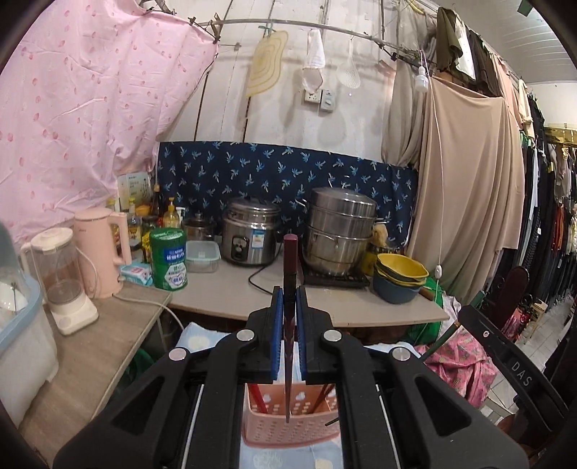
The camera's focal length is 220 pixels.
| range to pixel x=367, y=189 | 1123 mm. |
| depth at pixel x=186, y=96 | 940 mm. |
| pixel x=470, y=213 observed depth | 970 mm. |
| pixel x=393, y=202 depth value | 1076 mm. |
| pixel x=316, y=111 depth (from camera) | 1090 mm. |
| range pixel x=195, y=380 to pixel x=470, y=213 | 1433 mm. |
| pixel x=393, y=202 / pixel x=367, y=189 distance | 158 mm. |
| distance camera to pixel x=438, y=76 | 822 mm. |
